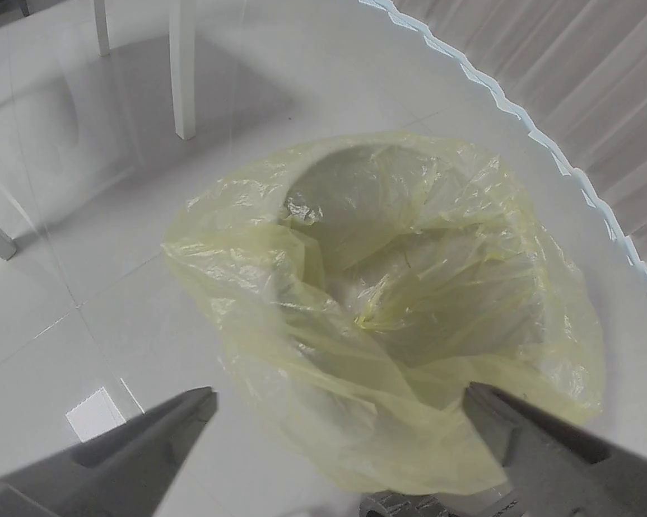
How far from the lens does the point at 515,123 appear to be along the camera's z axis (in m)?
0.946

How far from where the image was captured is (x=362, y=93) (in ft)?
2.147

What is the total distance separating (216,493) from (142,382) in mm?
151

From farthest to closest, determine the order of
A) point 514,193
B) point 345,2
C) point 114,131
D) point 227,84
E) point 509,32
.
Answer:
point 345,2, point 509,32, point 227,84, point 114,131, point 514,193

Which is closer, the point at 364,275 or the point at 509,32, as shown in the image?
the point at 364,275

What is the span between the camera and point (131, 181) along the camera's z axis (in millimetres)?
382

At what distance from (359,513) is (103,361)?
1.186 ft

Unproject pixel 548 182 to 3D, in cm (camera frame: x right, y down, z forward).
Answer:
(77.8, -25.9, 82.5)

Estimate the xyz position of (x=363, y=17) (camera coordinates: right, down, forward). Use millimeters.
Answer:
(157, -972, 949)

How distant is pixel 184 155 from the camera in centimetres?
42.7

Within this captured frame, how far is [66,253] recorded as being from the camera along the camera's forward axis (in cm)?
31.2

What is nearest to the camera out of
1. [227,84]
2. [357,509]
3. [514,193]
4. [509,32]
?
[514,193]

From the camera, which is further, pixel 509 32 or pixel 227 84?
pixel 509 32

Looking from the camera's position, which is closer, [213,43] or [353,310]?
[353,310]

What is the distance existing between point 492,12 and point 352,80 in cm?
83.1

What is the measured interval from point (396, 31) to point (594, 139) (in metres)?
0.921

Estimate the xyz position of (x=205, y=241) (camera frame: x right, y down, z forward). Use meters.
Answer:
(-0.053, -0.007, 0.127)

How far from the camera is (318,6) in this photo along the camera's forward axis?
87.4 cm

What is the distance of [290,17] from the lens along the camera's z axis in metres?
0.761

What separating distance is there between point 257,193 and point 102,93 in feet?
1.814

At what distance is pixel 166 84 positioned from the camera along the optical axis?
481 millimetres

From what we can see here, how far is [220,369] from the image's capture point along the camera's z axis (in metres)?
0.327

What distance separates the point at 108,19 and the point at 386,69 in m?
0.822
